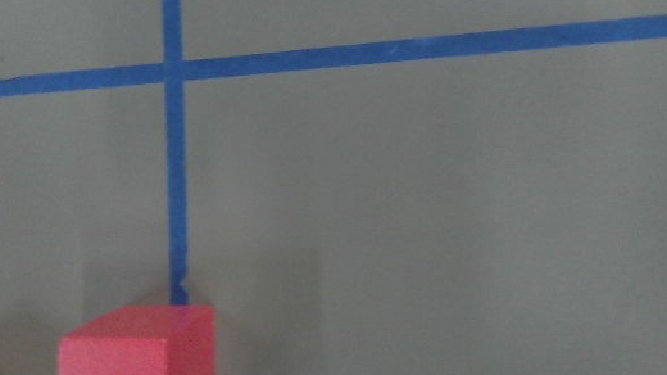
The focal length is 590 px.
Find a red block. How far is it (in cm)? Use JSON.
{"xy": [137, 367], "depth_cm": 23.9}
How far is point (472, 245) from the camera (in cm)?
26.8
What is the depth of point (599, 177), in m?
0.260
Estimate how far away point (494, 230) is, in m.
0.267
